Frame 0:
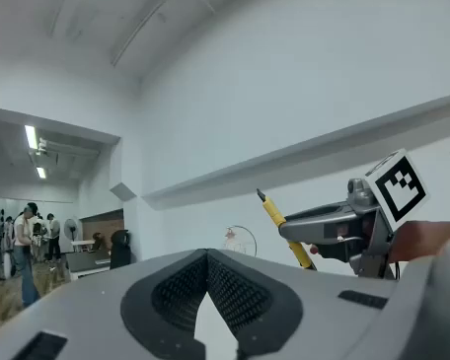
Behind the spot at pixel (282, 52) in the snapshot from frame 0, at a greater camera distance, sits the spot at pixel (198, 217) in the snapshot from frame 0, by 1.3 ft.
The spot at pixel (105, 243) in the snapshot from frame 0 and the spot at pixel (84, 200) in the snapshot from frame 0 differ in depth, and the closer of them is the spot at pixel (105, 243) in the snapshot from frame 0.
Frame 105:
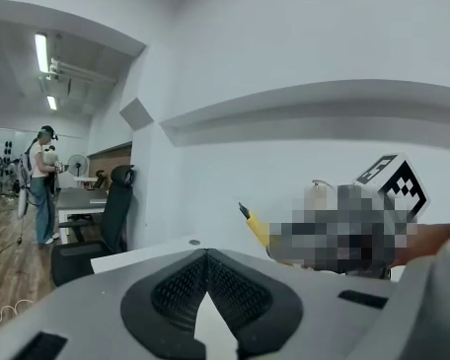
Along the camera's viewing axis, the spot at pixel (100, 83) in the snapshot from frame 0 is 3.9 ft out.
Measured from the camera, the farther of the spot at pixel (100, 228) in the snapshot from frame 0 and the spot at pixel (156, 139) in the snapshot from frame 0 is the spot at pixel (100, 228) in the snapshot from frame 0.
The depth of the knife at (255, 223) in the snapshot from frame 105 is 0.6 ft.
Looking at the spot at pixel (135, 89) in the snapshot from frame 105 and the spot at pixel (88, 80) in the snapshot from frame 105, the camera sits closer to the spot at pixel (135, 89) in the snapshot from frame 105.
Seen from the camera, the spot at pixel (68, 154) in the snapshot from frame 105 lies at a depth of 12.0 ft.
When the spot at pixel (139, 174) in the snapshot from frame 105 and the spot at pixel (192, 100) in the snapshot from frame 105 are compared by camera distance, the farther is the spot at pixel (139, 174) in the snapshot from frame 105.
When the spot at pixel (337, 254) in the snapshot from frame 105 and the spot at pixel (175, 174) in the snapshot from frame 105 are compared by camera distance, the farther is the spot at pixel (175, 174) in the snapshot from frame 105.
